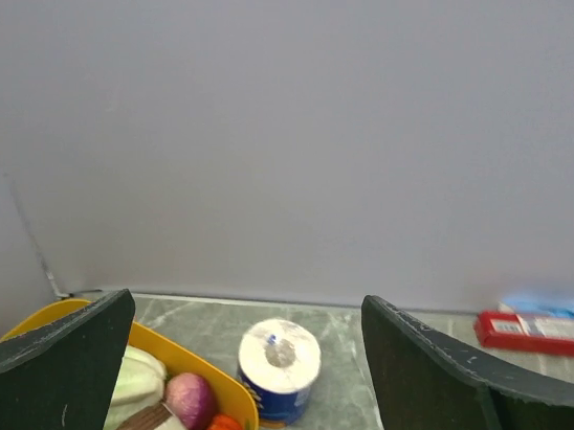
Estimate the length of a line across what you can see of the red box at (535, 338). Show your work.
Real size ≈ 6.0 cm
Endpoints: (534, 351), (538, 315)
Size in pixels = √((538 − 534)² + (351 − 315)²) = 36 px
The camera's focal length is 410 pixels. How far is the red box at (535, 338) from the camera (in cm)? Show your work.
Depth = focal length × real size / size in pixels = 410 × 6.0 / 36 = 68.3 cm
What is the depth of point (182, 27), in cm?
39.1
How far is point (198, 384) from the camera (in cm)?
46.3
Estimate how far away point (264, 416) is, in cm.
52.7
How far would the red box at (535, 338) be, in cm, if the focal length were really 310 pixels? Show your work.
Depth = focal length × real size / size in pixels = 310 × 6.0 / 36 = 51.7 cm
